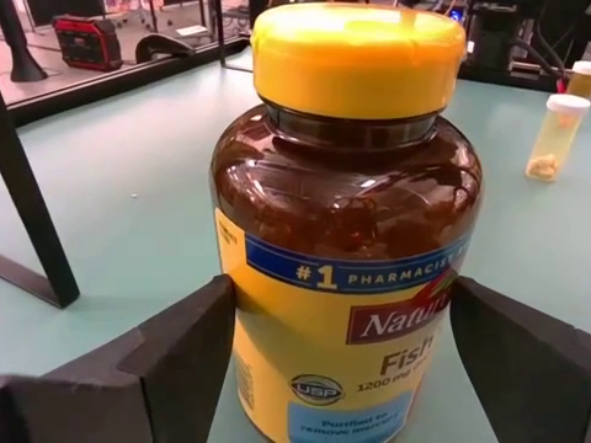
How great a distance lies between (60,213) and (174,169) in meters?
0.097

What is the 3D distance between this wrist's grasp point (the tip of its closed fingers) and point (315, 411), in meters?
0.034

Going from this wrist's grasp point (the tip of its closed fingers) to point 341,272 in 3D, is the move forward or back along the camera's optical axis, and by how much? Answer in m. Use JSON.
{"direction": "back", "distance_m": 0.030}

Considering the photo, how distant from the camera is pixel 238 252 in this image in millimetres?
91

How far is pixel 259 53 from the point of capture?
77 mm

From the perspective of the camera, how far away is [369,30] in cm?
6.8

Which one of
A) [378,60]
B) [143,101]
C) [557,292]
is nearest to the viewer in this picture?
[378,60]

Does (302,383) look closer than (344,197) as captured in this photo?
No

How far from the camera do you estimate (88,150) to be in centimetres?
37.0

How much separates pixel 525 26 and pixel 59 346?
53.4 cm

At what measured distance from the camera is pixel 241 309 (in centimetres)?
10.2

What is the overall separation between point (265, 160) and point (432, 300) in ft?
0.162

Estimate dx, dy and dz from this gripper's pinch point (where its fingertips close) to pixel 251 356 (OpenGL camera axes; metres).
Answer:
(-0.026, -0.017, -0.002)

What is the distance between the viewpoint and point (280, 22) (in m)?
0.073

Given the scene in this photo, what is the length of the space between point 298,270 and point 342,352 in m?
0.026

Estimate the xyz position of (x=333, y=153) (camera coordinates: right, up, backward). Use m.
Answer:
(0.008, 0.014, -0.081)

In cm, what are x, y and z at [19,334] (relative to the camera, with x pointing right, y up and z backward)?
(-12.9, -5.3, -18.8)

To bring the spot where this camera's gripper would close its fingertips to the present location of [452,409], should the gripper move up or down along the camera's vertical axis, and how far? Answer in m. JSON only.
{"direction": "down", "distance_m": 0.060}

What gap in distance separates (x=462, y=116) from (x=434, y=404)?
1.129 feet

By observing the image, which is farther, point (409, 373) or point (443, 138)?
point (409, 373)

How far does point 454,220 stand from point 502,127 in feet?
1.279

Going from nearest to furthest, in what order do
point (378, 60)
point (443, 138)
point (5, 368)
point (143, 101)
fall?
point (378, 60) → point (443, 138) → point (5, 368) → point (143, 101)

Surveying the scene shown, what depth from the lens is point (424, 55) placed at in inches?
2.68

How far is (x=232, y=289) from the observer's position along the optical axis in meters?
0.100

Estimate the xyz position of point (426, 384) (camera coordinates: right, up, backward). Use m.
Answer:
(0.059, -0.073, -0.176)

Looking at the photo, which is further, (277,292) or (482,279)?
(482,279)

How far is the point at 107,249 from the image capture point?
249 millimetres
